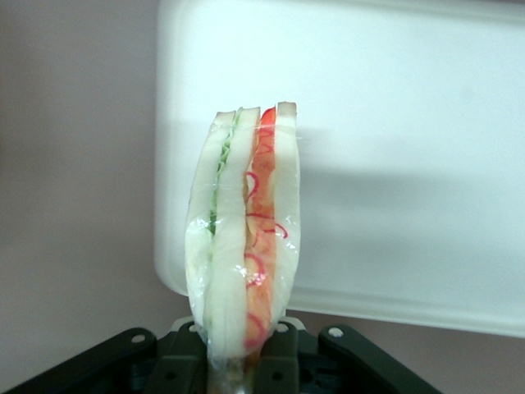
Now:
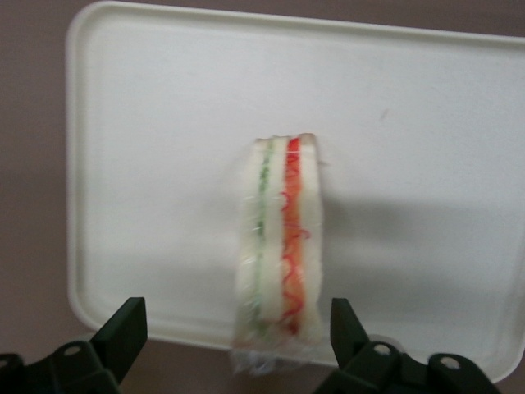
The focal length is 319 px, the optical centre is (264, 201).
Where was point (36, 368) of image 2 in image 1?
on the gripper
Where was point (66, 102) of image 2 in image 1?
[155, 78]
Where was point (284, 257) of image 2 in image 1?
moved
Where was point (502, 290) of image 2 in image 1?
out of view
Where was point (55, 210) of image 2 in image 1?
[140, 186]
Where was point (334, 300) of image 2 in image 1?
on the gripper
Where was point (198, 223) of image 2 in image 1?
hidden
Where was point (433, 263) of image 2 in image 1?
[498, 232]
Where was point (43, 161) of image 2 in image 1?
[128, 137]
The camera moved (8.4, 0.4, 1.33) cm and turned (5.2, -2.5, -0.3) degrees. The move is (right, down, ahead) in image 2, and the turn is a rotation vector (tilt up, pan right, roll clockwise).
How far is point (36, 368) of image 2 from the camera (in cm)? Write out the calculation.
Same point in image 1: it moves with the camera, so can't triangulate
Depth by eye ≈ 10.3 cm
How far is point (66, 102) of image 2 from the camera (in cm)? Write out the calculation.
Same point in image 1: (155, 78)
Lens distortion: small
With the camera's turn undone = (155, 78) rotated by (-5.2, 2.5, 0.3) degrees = (174, 111)
Disparity in x = 174 - 66 = 108 px
Pixels from centre = 174 - 264 = -90 px
Depth = (focal length · move right - pixels from centre · move ahead) / disparity = (319 · 8.4 - (-90) · 1.33) / 108 = (2679.6 - (-119.7)) / 108 = 2799.3 / 108 = 25.9 cm
